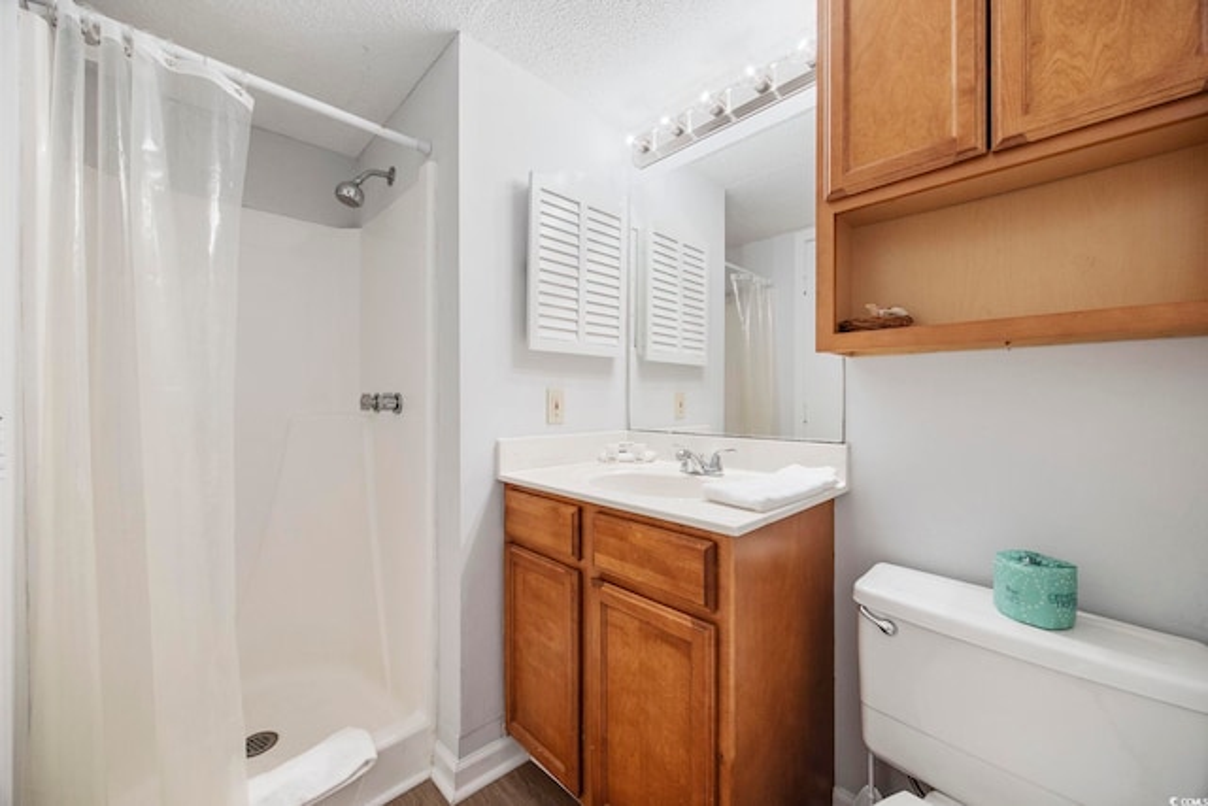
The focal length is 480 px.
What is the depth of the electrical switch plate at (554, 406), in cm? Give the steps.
Edges: (554, 387), (554, 425)
Actual size ≈ 13.2 cm
Size in the image = 425 − 387 = 38 px
Distance from the camera = focal length × actual size ÷ size in the image = 480 × 13.2 ÷ 38 = 166.7 cm
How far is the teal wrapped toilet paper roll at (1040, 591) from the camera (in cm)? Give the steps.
Edges: (993, 590), (1078, 590)
Actual size ≈ 15.4 cm
Size in the image = 1078 − 993 = 85 px
Distance from the camera = focal length × actual size ÷ size in the image = 480 × 15.4 ÷ 85 = 87.0 cm
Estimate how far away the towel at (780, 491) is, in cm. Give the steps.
Edges: (706, 499), (839, 478)
Actual size ≈ 30.1 cm
Size in the image = √((839 − 706)² + (499 − 478)²) = 135 px
Distance from the camera = focal length × actual size ÷ size in the image = 480 × 30.1 ÷ 135 = 107.0 cm
